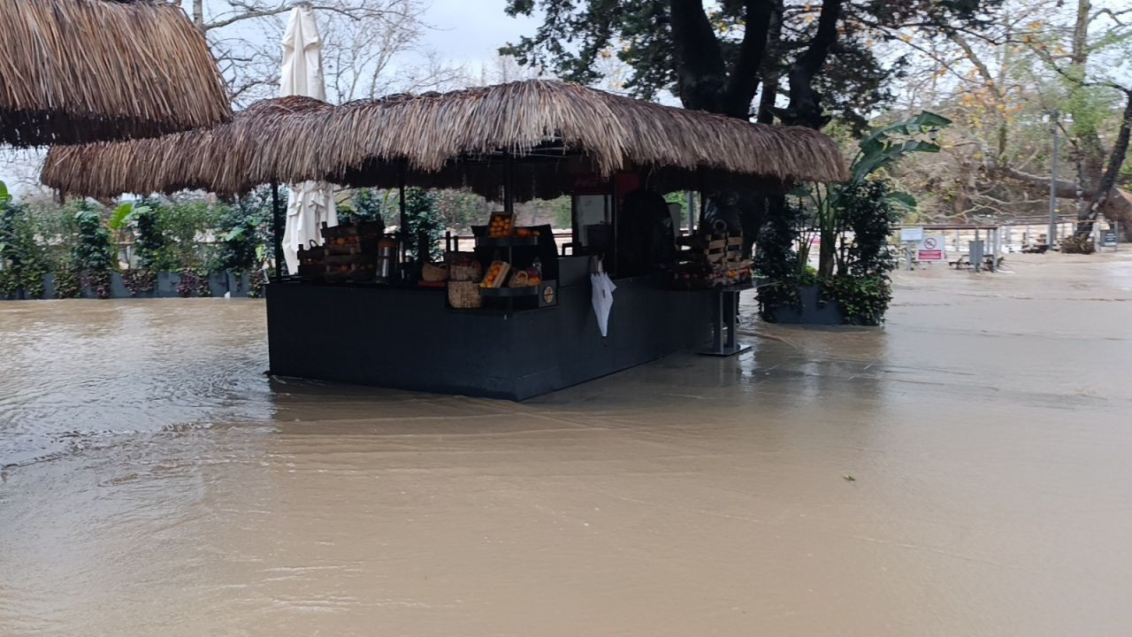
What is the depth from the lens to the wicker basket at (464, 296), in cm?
717.6
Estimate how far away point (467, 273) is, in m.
7.152
